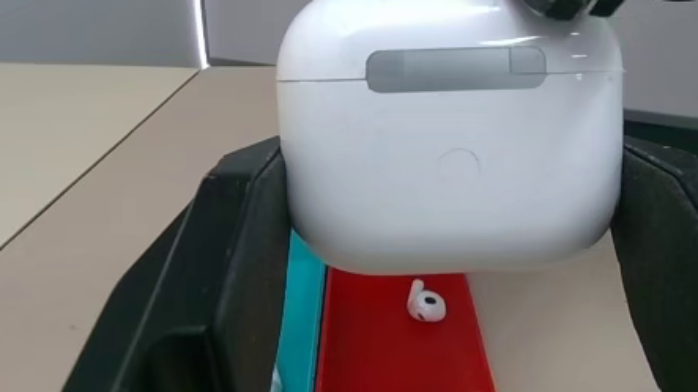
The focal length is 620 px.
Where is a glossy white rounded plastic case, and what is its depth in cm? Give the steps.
Position in the image: (452, 118)
Edges: (279, 127), (621, 127)
Apparent size = 621 − 279 = 342 px
Real size ≈ 4.9 cm
Distance = focal length × real size / apparent size = 620 × 4.9 / 342 = 8.9 cm
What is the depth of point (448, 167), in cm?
8.7
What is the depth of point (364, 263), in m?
0.092
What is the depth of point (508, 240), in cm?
8.8
